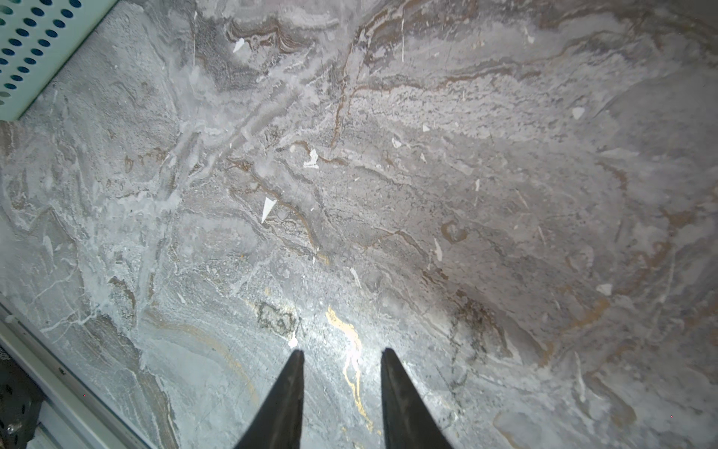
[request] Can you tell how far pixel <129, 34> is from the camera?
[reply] 0.255 metres.
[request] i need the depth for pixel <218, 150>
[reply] 0.210 metres.
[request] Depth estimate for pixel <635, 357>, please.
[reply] 0.121 metres.
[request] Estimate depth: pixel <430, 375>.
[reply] 0.150 metres.
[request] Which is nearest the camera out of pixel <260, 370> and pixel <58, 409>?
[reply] Pixel <260, 370>.
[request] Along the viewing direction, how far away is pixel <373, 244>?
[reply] 0.165 metres.
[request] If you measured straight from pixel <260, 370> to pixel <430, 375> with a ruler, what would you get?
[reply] 0.121 metres.
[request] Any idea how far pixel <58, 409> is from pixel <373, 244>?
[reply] 0.380 metres.
